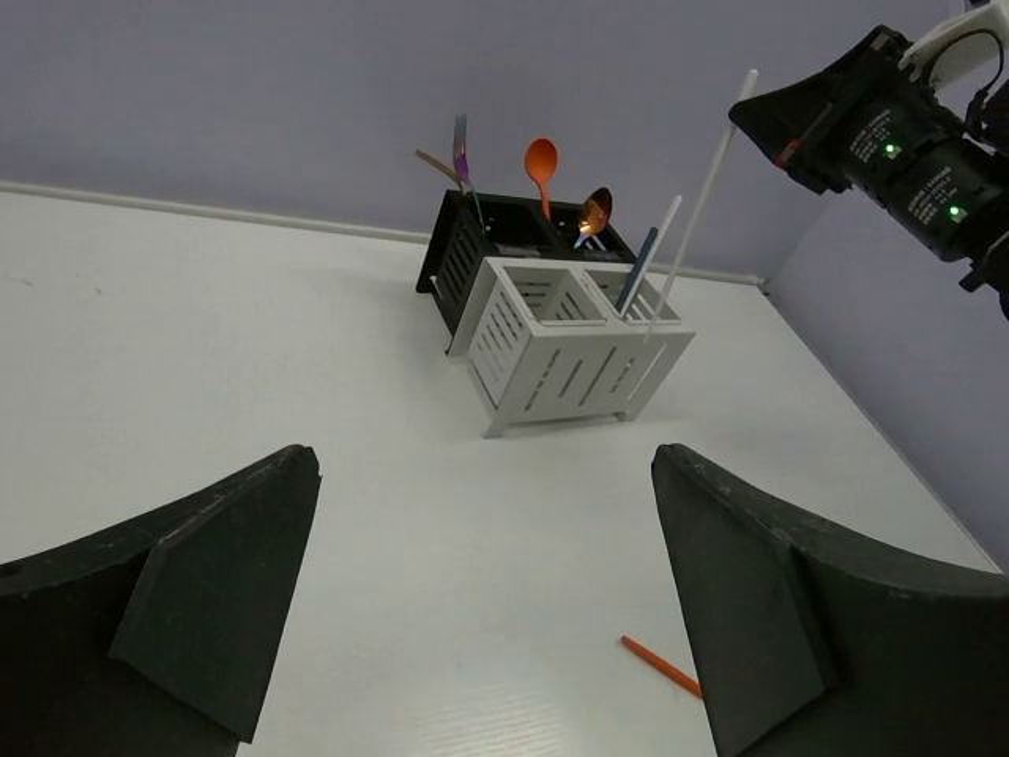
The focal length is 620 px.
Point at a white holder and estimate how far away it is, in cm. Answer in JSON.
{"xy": [547, 346], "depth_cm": 51.5}
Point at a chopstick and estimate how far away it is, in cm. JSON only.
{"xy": [673, 674], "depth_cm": 46.7}
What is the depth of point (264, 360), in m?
0.553
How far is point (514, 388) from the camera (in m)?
0.545
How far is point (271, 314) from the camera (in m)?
0.597
